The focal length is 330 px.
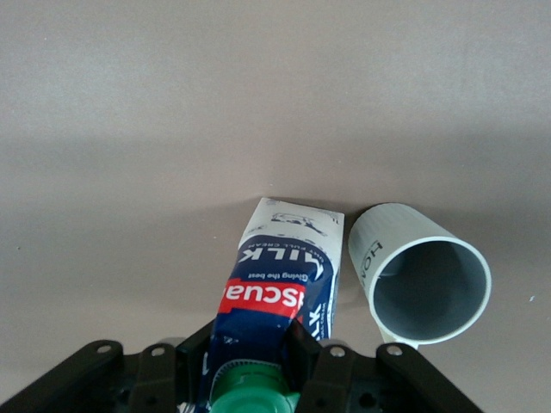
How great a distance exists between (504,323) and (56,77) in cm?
48.0

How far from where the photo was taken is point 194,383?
0.306 feet

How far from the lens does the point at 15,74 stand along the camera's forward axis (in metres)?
0.279

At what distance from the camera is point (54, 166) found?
300mm

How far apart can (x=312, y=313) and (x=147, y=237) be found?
22.2 centimetres

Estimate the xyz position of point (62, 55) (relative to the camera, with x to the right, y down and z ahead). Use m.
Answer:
(-0.179, -0.128, 0.274)

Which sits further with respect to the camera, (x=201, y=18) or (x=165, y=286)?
(x=165, y=286)

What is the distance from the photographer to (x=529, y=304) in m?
0.331

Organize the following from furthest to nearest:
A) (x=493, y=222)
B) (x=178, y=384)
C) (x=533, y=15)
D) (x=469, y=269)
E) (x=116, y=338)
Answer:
(x=116, y=338)
(x=493, y=222)
(x=533, y=15)
(x=469, y=269)
(x=178, y=384)

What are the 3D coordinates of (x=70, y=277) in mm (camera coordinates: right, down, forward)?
(-209, 68, 333)

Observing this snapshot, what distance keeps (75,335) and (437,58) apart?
0.440 metres

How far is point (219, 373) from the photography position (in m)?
0.123

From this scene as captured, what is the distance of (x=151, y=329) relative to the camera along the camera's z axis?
34.8cm

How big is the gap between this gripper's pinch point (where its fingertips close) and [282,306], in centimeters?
4.4

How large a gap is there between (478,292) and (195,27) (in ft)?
0.953

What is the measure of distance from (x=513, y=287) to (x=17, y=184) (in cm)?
48.5

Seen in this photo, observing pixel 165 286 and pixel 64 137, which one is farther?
pixel 165 286

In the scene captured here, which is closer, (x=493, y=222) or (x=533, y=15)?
(x=533, y=15)

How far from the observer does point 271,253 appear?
0.165 meters

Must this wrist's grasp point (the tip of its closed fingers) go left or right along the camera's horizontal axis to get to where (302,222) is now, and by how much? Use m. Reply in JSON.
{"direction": "right", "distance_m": 0.027}

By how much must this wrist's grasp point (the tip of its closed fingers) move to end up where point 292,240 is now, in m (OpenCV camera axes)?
(0.018, -0.046, 0.018)

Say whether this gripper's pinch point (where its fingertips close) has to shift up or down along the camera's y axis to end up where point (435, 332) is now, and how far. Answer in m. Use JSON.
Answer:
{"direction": "down", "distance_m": 0.025}

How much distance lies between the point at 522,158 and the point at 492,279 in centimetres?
11.8

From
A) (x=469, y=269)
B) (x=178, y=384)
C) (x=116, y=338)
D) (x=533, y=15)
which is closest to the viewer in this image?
(x=178, y=384)

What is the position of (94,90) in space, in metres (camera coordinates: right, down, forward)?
(-0.156, -0.102, 0.281)

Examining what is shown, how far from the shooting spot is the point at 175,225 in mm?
315

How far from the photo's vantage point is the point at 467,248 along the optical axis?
216 mm
